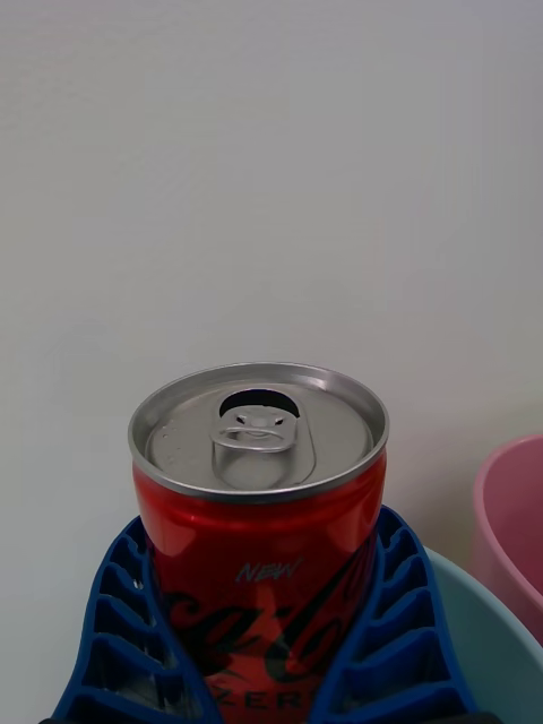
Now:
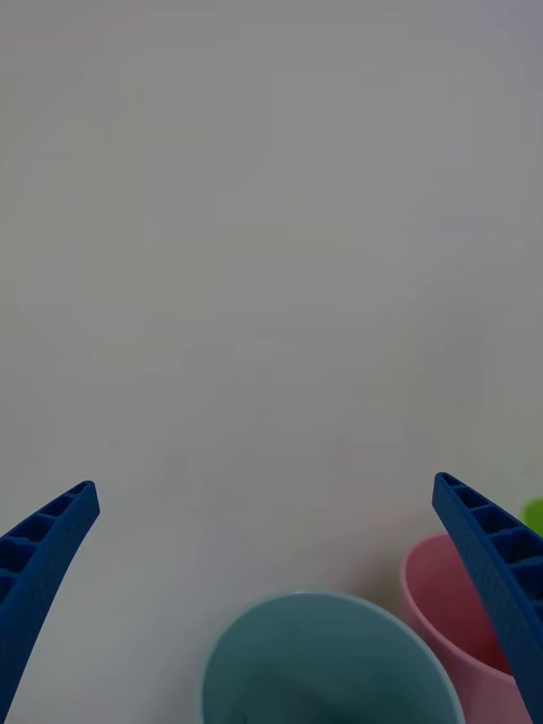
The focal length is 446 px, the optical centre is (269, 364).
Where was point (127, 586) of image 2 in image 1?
[55, 507]
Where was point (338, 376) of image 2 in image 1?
[369, 177]
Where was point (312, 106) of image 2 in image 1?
out of view
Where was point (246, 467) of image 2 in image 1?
[218, 333]
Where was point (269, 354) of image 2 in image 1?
[247, 142]
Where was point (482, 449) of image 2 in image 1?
out of view
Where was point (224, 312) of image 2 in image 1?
[163, 68]
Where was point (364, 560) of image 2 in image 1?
[418, 476]
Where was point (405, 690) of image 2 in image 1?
[479, 696]
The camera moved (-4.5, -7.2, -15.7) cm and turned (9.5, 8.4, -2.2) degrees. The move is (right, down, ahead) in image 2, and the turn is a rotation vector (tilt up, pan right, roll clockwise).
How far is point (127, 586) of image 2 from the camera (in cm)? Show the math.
Same point in image 1: (55, 507)
Lens distortion: small
Without the rotation = (55, 507) rotated by (-9.5, -8.4, 2.2) degrees = (-61, 601)
Parallax in x = -61 − 127 = -188 px
Pixels from centre = -61 − 269 = -330 px
Depth = (focal length × move right − pixels from centre × move ahead) ÷ parallax = (446 × (-4.5) − (-330) × (-15.7)) ÷ (-188) = (-2007 − 5181) ÷ (-188) = -7188 ÷ (-188) = 38.2 cm
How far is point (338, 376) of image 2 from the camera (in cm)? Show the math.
Same point in image 1: (369, 177)
Lens distortion: small
Without the rotation = (369, 177) rotated by (-9.5, -8.4, 2.2) degrees = (304, 265)
Parallax in y = 265 − 376 = -111 px
Pixels from centre = 265 − 364 = -99 px
Depth = (focal length × move down − pixels from centre × move ahead) ÷ parallax = (446 × (-7.2) − (-99) × (-15.7)) ÷ (-111) = (-3211.2 − 1554.3) ÷ (-111) = -4765.5 ÷ (-111) = 42.9 cm
